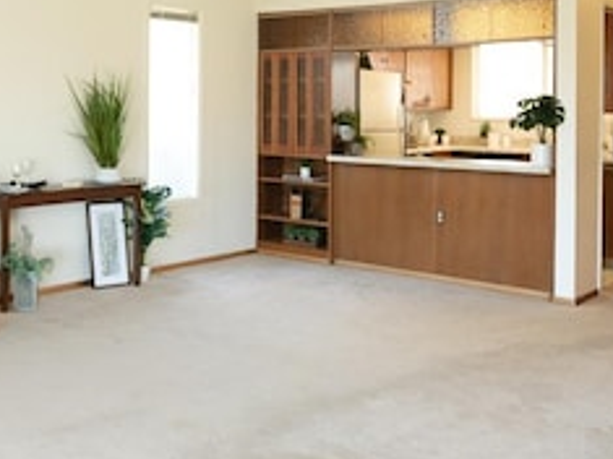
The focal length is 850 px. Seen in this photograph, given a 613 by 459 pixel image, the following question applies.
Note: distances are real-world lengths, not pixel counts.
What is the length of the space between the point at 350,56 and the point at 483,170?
5.31ft

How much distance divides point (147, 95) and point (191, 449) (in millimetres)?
3835

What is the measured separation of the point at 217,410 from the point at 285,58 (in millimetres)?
4396

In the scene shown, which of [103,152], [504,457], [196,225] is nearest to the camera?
[504,457]

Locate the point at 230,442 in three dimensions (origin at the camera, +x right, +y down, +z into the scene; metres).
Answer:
(-0.31, 0.82, 3.38)

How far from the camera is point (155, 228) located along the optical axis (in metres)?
6.43

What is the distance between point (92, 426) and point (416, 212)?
394 cm

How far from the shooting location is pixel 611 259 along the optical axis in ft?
24.9

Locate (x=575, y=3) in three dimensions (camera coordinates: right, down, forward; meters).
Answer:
(1.77, -1.54, 5.98)

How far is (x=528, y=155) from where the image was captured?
7.61 meters

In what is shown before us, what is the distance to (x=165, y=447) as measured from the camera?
3.29 meters

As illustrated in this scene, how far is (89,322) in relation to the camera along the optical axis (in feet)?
16.7

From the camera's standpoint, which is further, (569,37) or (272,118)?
(272,118)

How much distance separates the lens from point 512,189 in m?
6.38

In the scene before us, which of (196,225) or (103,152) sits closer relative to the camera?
(103,152)

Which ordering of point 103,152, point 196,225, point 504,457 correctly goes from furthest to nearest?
point 196,225
point 103,152
point 504,457

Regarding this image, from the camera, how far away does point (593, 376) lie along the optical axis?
14.8 feet

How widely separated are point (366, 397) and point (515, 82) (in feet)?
16.4

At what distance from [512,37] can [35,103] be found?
3.45 meters

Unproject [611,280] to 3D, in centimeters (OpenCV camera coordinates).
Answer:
(228, 36, 707)

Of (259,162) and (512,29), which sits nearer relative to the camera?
(512,29)

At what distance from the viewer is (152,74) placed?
661cm

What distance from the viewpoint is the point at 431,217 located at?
22.3 feet
